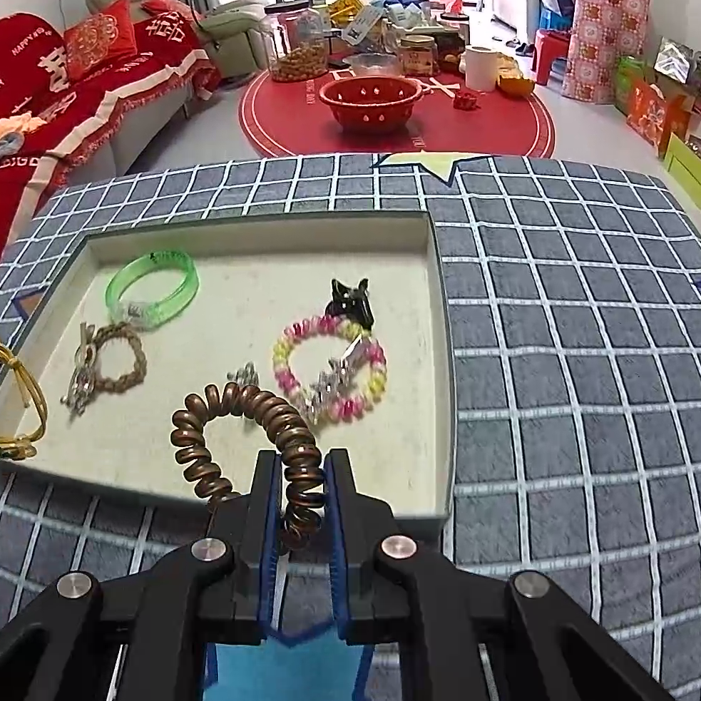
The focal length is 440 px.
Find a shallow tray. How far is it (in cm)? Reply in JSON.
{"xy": [443, 324], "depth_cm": 23.5}
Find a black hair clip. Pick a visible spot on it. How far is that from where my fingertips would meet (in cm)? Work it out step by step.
Where the fingertips would meet: at (302, 475), depth ~ 12.9 cm
Black hair clip: at (351, 299), depth ~ 26.7 cm
Ahead = object depth - fingertip depth = 26.7 - 12.9 = 13.8 cm
Right of the fingertips ~ 3.2 cm
Down from the fingertips ~ -7.0 cm
Straight-line distance = sqrt(ahead**2 + right**2 + down**2) = sqrt(13.8**2 + 3.2**2 + (-7.0)**2) = 15.8 cm
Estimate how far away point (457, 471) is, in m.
0.21
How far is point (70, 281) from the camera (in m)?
0.33
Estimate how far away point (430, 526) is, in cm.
17.6
